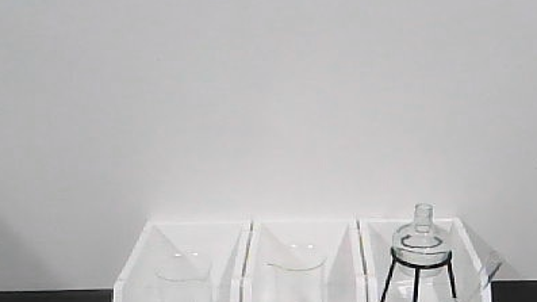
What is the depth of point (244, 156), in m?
0.959
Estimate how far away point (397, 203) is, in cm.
99.9
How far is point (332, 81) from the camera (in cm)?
92.2
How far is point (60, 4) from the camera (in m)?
0.870
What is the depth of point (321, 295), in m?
0.994
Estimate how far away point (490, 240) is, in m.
1.025
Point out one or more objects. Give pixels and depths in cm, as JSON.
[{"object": "small glass tube", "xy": [484, 282], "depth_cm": 83.6}, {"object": "round glass flask", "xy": [424, 241], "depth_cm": 89.2}, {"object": "black wire tripod stand", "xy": [415, 279], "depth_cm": 101.9}]
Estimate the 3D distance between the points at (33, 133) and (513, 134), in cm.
68.2
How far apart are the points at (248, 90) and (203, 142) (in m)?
0.099
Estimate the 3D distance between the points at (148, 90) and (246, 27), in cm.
16.2
